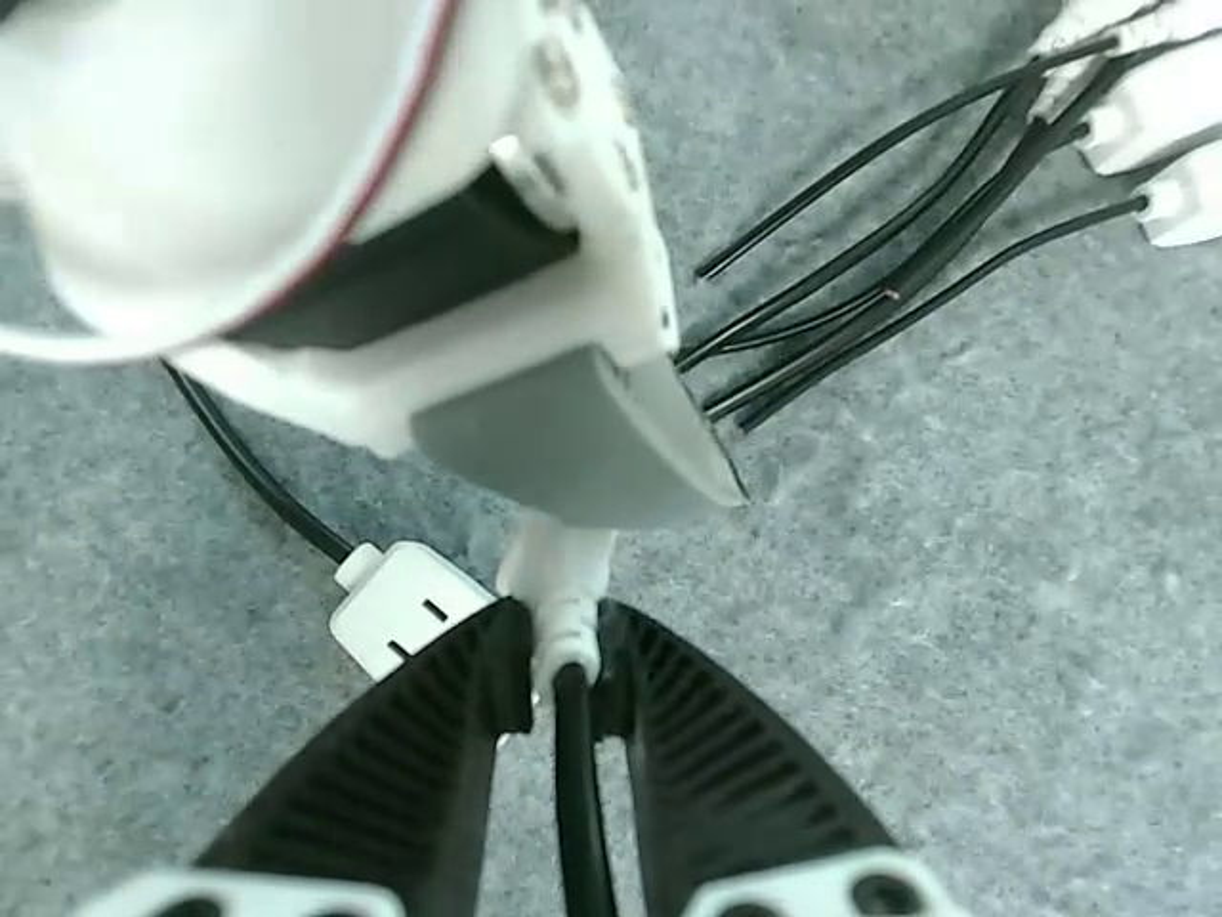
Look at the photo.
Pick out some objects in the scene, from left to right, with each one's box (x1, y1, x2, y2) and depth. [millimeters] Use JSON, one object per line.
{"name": "white power strip", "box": [330, 543, 495, 680], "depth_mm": 194}
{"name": "white connector with black cables", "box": [1077, 34, 1222, 176], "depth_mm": 230}

